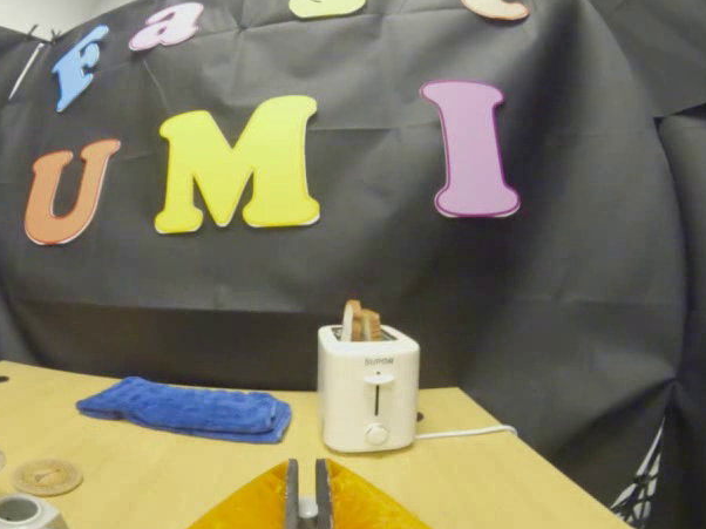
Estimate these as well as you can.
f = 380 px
Q: Check whether the width of the toaster at (367, 370) is under 30 cm. (Y/N)
A: Y
Q: How far is the toaster at (367, 370) away from the blue towel at (237, 416)?
A: 23.6 cm
